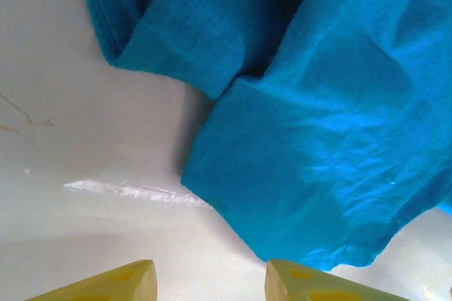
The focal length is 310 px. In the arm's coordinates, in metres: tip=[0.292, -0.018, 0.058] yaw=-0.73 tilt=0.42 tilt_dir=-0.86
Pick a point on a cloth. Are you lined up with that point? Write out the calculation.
Cloth: at (323, 148)
Where the gripper would land: (169, 201)
Offset right in the picture ≈ 0.069 m
Offset up in the picture ≈ 0.015 m
Picture right, in the arm's axes = (cos(yaw), sin(yaw)) = (cos(-0.73), sin(-0.73)) = (0.745, -0.667)
Picture up, in the arm's axes = (-sin(yaw), cos(yaw)) = (0.667, 0.745)
Move = offset right * picture right + offset up * picture up = 0.069 * (0.745, -0.667) + 0.015 * (0.667, 0.745) = (0.061, -0.035) m
Goal = tip + move = (0.292, -0.018) + (0.061, -0.035) = (0.353, -0.053) m
Length of the move = sqrt(0.061^2 + (-0.035)^2) = 0.070 m
Lined up (within 0.02 m)? 0.070 >= 0.02, so no
